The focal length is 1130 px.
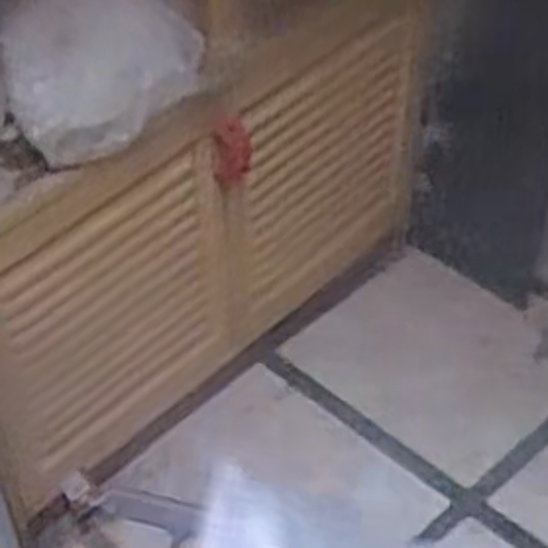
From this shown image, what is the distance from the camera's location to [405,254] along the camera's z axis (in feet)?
6.42

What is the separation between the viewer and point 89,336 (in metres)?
1.49

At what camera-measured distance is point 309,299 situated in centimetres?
180.2

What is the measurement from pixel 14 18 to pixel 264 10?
1.213 ft

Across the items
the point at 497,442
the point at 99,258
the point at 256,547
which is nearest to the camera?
the point at 99,258

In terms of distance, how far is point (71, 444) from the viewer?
155.1 centimetres

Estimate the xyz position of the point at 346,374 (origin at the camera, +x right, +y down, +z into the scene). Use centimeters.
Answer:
(11.5, 16.0, 181.3)

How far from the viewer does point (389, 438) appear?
172.5cm

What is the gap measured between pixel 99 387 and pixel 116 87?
1.479 ft

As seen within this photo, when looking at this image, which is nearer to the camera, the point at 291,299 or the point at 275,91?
the point at 275,91

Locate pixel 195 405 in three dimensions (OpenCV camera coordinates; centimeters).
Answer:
(-11.5, 19.3, 165.1)

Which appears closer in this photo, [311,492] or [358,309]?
[311,492]

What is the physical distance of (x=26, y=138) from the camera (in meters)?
1.29

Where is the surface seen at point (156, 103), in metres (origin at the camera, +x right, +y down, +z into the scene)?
(-0.135, -0.193, 1.308)

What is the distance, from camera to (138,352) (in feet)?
5.20

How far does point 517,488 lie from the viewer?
5.439ft

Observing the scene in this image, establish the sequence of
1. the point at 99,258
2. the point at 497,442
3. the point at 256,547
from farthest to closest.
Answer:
the point at 497,442 → the point at 256,547 → the point at 99,258

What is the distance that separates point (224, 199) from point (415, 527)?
53.3 cm

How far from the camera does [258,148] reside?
1.54m

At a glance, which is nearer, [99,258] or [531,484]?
[99,258]

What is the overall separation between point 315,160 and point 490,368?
456mm

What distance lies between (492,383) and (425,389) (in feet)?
0.35

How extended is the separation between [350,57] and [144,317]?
46.4 centimetres
